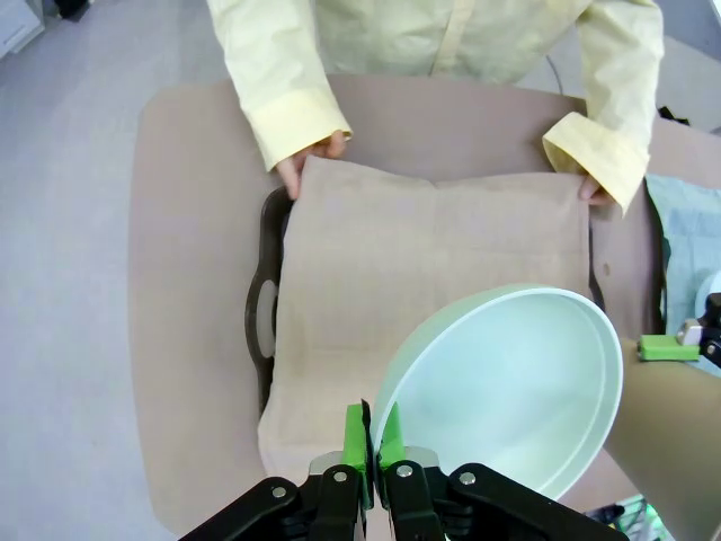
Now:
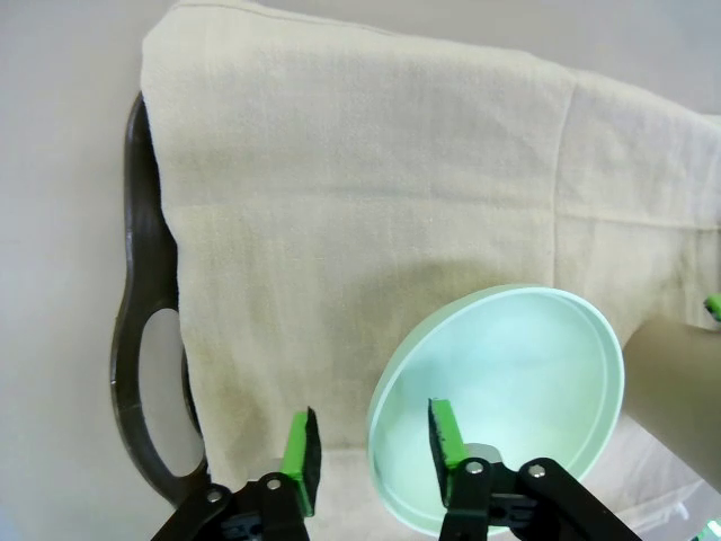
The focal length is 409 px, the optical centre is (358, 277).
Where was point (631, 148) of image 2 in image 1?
[477, 215]
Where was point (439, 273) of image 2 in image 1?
[380, 271]
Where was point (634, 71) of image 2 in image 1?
[488, 176]
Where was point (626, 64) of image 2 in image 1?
[483, 173]
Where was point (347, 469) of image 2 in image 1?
[340, 361]
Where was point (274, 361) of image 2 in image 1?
[312, 304]
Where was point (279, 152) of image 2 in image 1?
[318, 223]
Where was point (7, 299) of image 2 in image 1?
[188, 275]
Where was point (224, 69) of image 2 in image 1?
[299, 191]
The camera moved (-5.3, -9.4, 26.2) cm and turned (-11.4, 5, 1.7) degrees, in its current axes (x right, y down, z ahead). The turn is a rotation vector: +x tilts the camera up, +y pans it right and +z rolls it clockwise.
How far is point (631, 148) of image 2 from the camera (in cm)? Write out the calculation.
Same point in image 1: (477, 215)
Lens distortion: too large to triangulate
Estimated depth ~ 17.8 cm
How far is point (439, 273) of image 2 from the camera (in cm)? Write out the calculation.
Same point in image 1: (380, 271)
Lens distortion: small
Corrected for the turn = (380, 271) rotated by (11.4, -5, -1.7) degrees = (343, 188)
Disparity in x = 343 - 439 = -96 px
Pixels from centre = 343 - 358 = -15 px
Depth = (focal length * move right - pixels from centre * move ahead) / disparity = (409 * (-5.3) - (-15) * 26.2) / (-96) = (-2167.7 - (-393)) / (-96) = -1774.7 / (-96) = 18.5 cm
